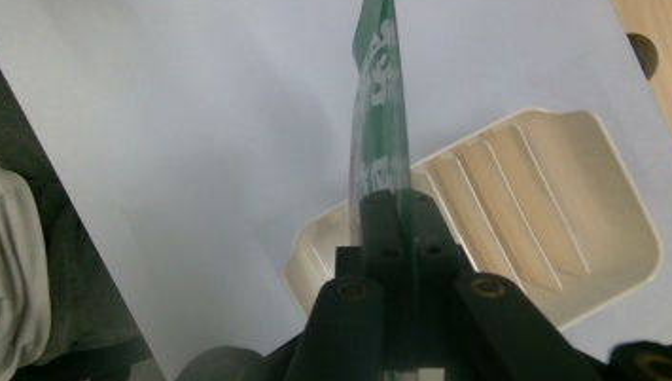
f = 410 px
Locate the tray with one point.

<565, 220>

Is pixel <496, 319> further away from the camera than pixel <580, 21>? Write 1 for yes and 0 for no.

0

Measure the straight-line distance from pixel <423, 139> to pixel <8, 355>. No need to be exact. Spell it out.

five hundred twelve millimetres

